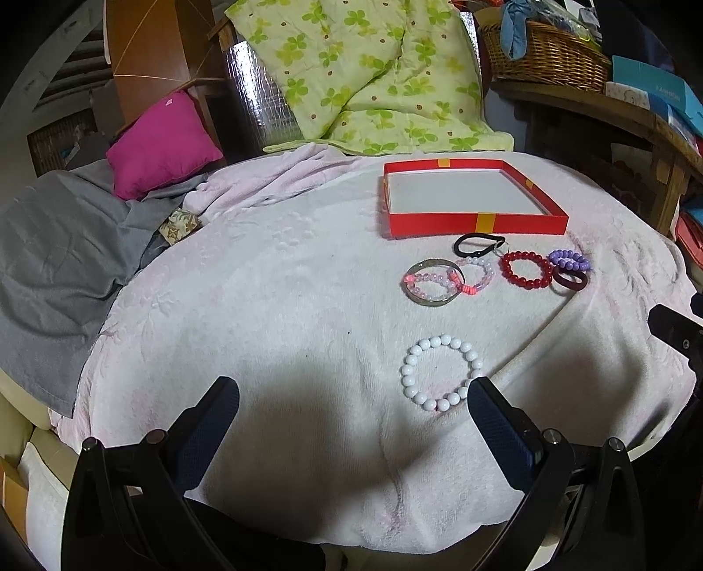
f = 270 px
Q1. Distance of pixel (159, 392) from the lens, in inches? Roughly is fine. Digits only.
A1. 9

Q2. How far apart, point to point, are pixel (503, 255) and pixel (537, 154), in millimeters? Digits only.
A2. 1104

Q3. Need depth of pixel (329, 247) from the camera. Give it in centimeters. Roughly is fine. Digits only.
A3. 36

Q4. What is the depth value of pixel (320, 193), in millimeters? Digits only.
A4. 528

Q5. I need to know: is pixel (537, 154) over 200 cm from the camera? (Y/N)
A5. N.

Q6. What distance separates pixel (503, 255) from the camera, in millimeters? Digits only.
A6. 272

